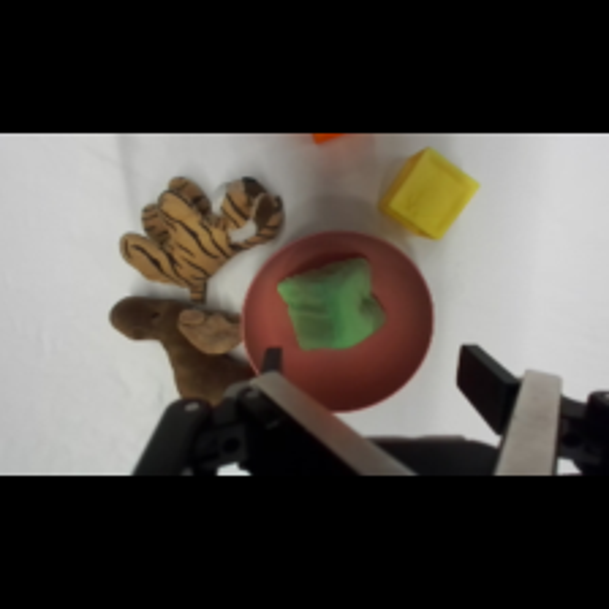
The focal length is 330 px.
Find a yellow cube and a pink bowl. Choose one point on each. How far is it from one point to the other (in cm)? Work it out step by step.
Yellow cube: pixel (430, 194), depth ≈ 28.0 cm
Pink bowl: pixel (365, 376), depth ≈ 34.6 cm
Difference across the image ≈ 17.5 cm
Depth difference = 34.6 - 28.0 = 6.6 cm
Total distance = √(difference across the image² + depth difference²) = √(17.5² + 6.6²) = 18.7 cm
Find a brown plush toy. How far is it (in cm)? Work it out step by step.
Pixel: (186, 243)
Opposite edges: (153, 278), (251, 180)
Span in pixels = √((251 - 153)² + (278 - 180)²) = 139 px
True span ≈ 12.2 cm
Distance = focal length × true span / span in pixels = 330 × 12.2 / 139 = 29.0 cm
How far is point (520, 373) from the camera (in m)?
0.38
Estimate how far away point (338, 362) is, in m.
0.36
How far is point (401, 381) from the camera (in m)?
0.32
